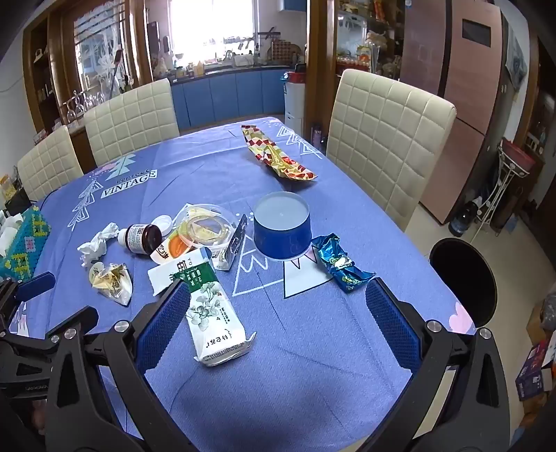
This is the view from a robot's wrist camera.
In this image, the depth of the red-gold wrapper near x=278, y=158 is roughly 42 cm.
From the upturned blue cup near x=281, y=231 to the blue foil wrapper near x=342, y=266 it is 8 cm.
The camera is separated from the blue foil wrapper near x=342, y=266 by 24 cm.
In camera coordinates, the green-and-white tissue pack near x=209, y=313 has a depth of 19 cm.
